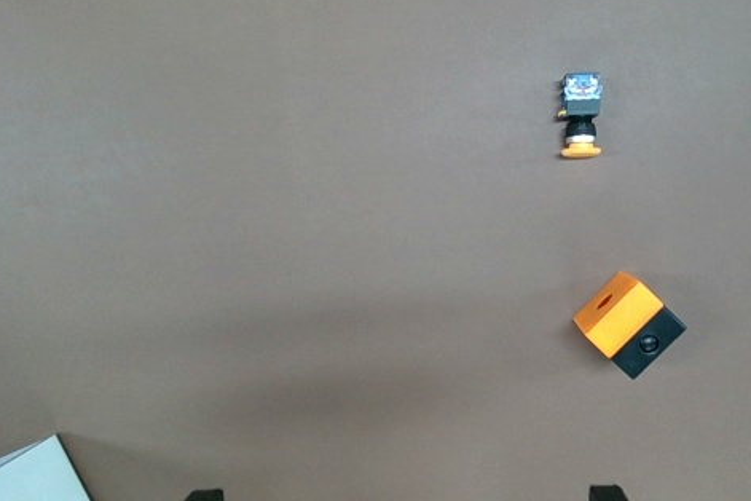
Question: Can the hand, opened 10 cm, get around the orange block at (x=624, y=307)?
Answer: Yes.

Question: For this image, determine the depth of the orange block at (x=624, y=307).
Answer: Approximately 56.8 cm.

